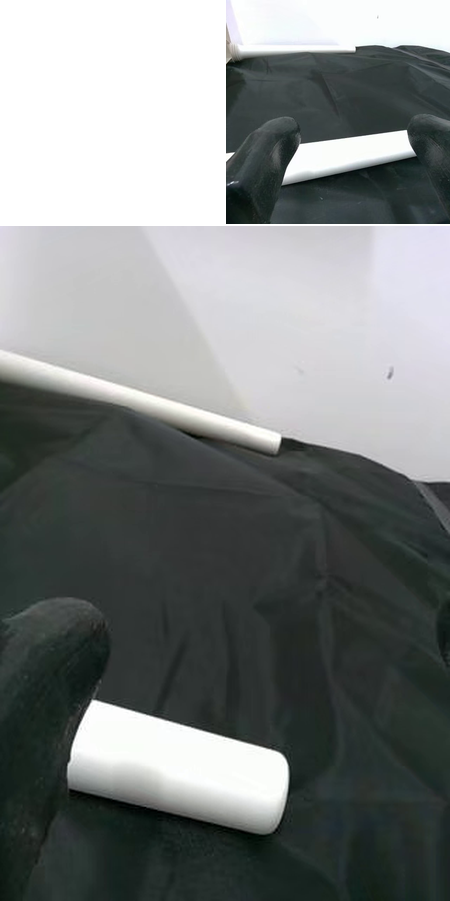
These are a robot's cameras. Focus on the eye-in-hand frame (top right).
1. Identify the one closer to the camera: the spot at (351, 68) or the table leg at pixel (341, 156).
the table leg at pixel (341, 156)
2. Who's farther from the camera here, the spot at (317, 105) or the spot at (378, 204)?
the spot at (317, 105)
3. What's the 3D distance the table leg at pixel (341, 156) to the spot at (378, 204) (centimetres)?
5.3 cm
4. Could you tell me how far apart the spot at (373, 95) and the spot at (360, 185) really are (centimetres)?
18.7 cm
5. The spot at (317, 105) and the spot at (351, 68): distance (centimetres)?
17.7 cm
6. How far are the spot at (247, 66) and the spot at (407, 190) from each other (centimetres)?
48.0 cm
7. I'd like to know which is nearer the camera: the spot at (407, 190) or the spot at (373, 95).
the spot at (407, 190)
8. which is nearer, the spot at (247, 66) or the spot at (360, 185)
the spot at (360, 185)
